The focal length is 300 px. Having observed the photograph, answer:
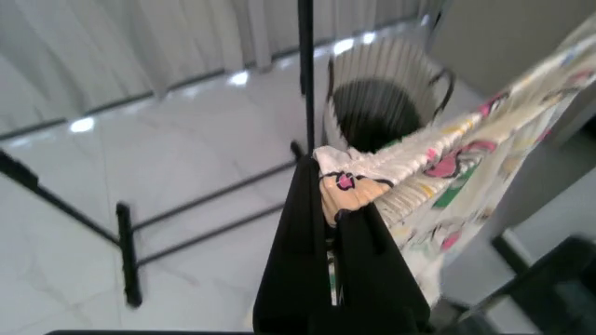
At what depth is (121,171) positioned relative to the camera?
4.120 ft

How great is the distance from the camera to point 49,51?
1208 mm

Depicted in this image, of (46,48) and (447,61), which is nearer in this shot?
(46,48)

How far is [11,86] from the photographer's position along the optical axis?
4.001 feet

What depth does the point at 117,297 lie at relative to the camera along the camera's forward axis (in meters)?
0.965

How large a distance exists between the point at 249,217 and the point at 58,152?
3.094 feet

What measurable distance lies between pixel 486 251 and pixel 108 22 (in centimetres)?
167.7

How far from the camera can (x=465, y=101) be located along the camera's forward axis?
1450 millimetres

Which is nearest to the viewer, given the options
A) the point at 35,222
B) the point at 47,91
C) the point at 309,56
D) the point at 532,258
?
the point at 309,56

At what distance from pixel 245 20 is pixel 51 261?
123.8 cm

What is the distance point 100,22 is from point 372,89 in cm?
112.5

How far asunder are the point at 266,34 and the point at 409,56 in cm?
73.9

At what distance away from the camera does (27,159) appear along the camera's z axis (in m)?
1.301

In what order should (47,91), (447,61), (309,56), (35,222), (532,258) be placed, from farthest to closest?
(447,61) → (47,91) → (35,222) → (532,258) → (309,56)

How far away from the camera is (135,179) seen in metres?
1.233

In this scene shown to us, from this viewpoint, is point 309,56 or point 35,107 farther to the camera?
point 35,107

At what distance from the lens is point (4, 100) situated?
1.249m

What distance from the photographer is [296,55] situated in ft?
5.469

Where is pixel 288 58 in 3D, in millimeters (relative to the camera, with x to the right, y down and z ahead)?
(-50, -609, 1649)

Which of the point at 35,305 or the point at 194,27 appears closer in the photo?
the point at 35,305

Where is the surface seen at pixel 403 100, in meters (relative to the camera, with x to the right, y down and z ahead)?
(0.374, -0.244, 1.061)

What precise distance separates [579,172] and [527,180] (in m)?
0.230

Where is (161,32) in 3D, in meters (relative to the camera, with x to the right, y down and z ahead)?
(-0.608, -0.615, 1.338)
